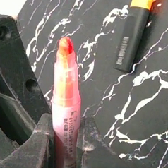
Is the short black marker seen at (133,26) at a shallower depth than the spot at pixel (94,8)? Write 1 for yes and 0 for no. 1
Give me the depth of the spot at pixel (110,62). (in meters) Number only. 0.376
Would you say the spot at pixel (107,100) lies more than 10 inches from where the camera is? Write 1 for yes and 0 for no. 1
